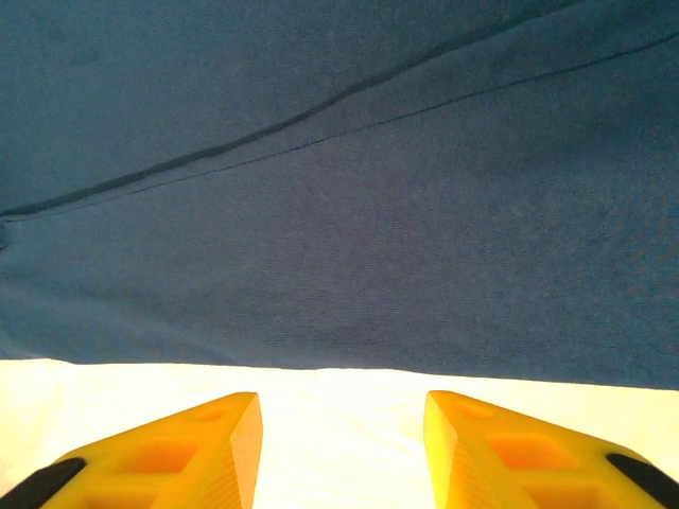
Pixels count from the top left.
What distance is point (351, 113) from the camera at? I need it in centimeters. Approximately 15.8 centimeters
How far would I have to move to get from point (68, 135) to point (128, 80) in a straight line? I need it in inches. Approximately 2.2 inches
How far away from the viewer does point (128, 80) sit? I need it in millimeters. Approximately 190 millimeters
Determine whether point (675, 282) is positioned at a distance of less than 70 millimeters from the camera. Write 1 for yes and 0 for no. 0
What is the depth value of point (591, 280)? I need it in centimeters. Approximately 14.6 centimeters
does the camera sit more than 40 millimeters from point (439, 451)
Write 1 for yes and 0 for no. 1
